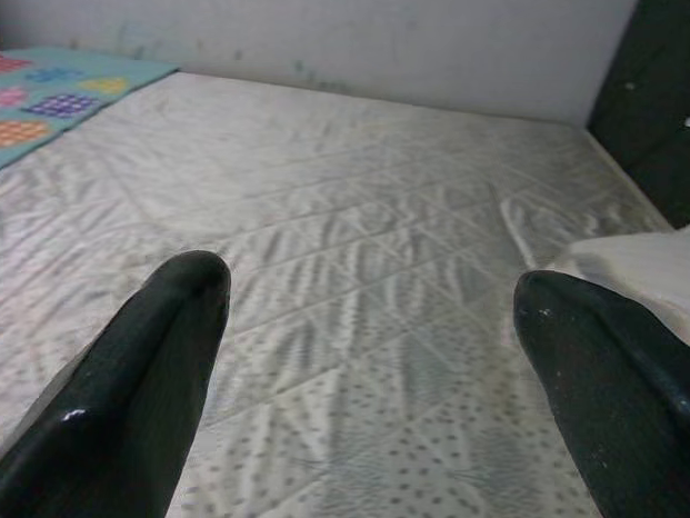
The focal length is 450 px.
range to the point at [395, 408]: 483 millimeters
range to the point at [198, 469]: 410 millimeters
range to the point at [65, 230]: 680 millimeters
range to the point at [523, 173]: 1000 millimeters
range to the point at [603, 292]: 81 millimeters
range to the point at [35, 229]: 674 millimeters
